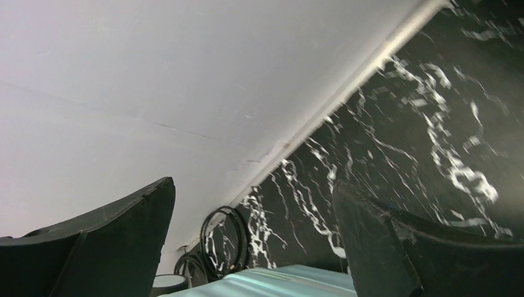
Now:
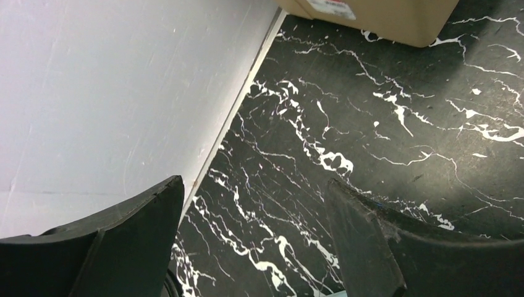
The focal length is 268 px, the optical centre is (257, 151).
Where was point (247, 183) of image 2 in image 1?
[348, 166]
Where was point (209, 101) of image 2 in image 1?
[332, 68]
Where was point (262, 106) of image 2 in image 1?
[393, 89]
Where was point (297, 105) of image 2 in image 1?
[442, 102]
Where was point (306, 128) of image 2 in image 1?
[446, 132]
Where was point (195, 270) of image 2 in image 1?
[268, 227]
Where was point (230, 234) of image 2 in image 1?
[313, 209]
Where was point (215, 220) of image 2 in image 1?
[301, 190]
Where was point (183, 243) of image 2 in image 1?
[262, 198]
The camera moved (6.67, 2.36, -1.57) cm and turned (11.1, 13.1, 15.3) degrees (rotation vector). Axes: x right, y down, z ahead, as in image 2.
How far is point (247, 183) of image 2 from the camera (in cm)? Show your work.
Match in image 1: (348, 166)
Lens distortion: small
With the camera's turn undone = (348, 166) rotated by (-11.1, -13.1, -15.3) degrees = (293, 201)
Disparity in x = 293 - 247 = 46 px
Pixels from centre = 293 - 257 = 36 px
Depth = (focal length * move right - pixels from centre * move ahead) / disparity = (268 * 6.67 - 36 * (-1.57)) / 46 = (1787.56 - (-56.52)) / 46 = 1844.08 / 46 = 40.1 cm
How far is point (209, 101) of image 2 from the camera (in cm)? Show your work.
Match in image 1: (332, 68)
Lens distortion: small
With the camera's turn undone = (332, 68) rotated by (-11.1, -13.1, -15.3) degrees = (252, 116)
Disparity in x = 252 - 209 = 43 px
Pixels from centre = 252 - 257 = -5 px
Depth = (focal length * move right - pixels from centre * move ahead) / disparity = (268 * 6.67 - (-5) * (-1.57)) / 43 = (1787.56 - 7.85) / 43 = 1779.71 / 43 = 41.4 cm
